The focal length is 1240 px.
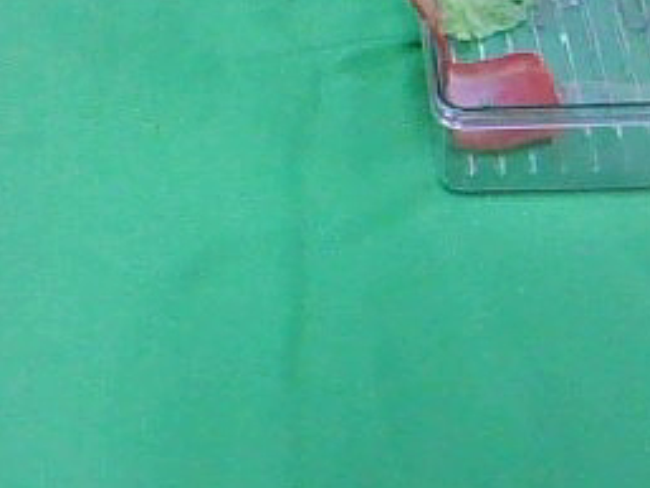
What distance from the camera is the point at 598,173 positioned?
0.439 m

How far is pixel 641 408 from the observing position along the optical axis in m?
0.401

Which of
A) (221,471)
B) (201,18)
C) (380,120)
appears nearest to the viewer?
(221,471)

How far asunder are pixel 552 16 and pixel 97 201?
19.4cm

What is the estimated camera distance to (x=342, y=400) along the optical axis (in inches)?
15.78

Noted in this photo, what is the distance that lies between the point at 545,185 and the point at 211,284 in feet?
0.401

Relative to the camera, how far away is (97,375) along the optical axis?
40.4 cm

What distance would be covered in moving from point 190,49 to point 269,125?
50 millimetres

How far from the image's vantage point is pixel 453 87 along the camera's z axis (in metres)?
0.469

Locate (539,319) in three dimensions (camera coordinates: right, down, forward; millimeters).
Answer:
(70, 24, 418)

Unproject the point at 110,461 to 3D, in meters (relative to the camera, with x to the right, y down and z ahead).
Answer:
(-0.066, 0.066, 0.388)

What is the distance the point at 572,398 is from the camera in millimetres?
403

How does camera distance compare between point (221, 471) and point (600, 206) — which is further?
point (600, 206)

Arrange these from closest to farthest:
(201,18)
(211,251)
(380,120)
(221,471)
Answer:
(221,471)
(211,251)
(380,120)
(201,18)

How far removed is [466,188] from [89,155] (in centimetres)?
13.8

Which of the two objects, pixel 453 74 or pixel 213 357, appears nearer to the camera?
pixel 213 357

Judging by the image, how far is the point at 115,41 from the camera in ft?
1.601

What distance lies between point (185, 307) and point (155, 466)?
56 millimetres

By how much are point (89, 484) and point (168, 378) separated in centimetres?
4.1

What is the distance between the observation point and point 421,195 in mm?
446

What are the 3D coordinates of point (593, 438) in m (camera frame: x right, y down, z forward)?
(0.081, 0.059, 0.395)

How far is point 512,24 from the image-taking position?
0.491 m

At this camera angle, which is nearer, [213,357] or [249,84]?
[213,357]
